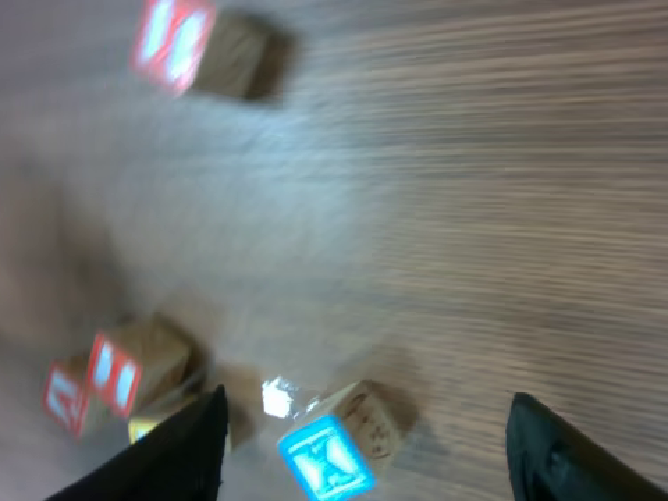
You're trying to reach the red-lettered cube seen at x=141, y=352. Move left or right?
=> Left
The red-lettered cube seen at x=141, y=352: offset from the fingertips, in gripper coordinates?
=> Left: 10.2 cm / down: 5.5 cm / forward: 9.2 cm
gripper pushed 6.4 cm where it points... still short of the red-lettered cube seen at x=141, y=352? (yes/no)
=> Yes
